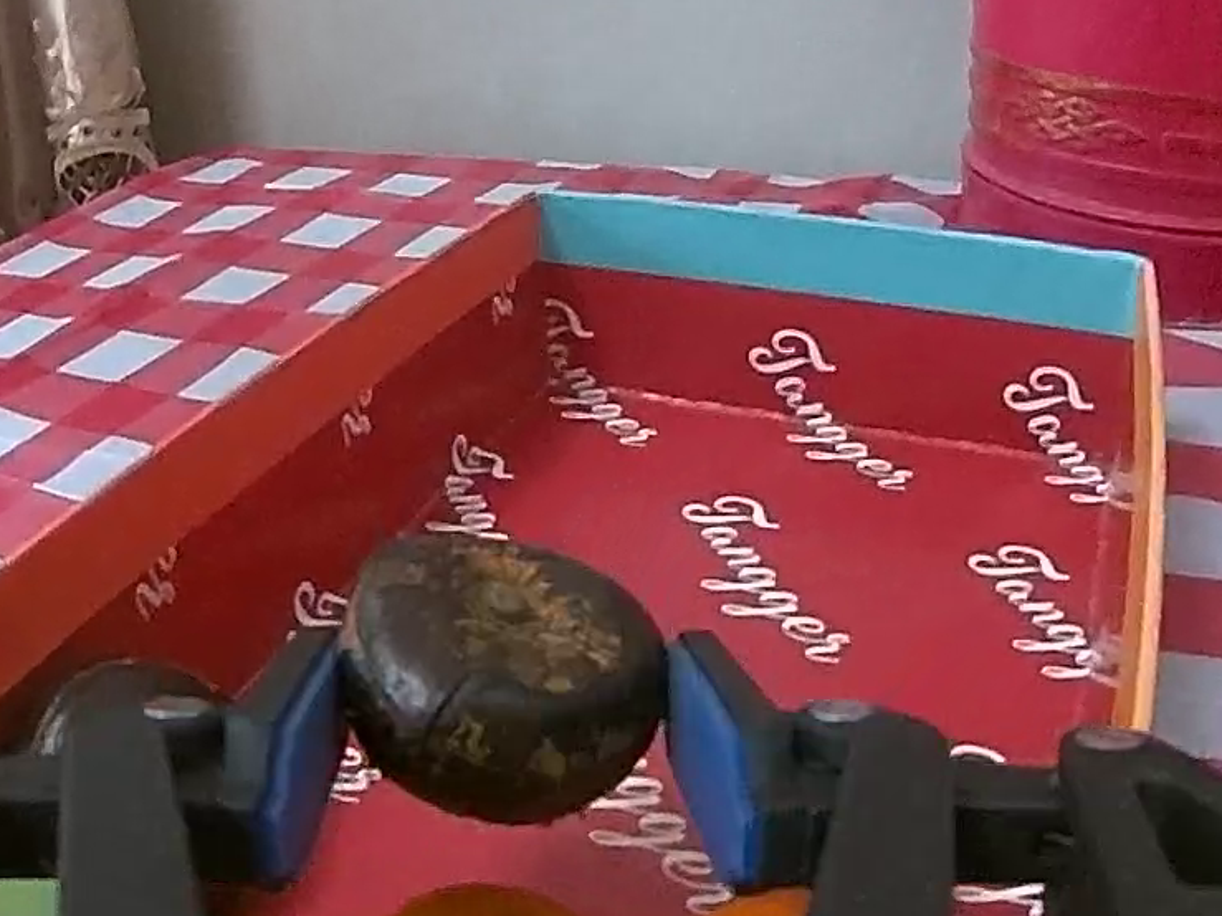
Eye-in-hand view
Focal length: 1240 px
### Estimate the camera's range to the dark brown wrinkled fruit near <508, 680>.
4.8 in

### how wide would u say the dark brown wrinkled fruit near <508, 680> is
1.3 in

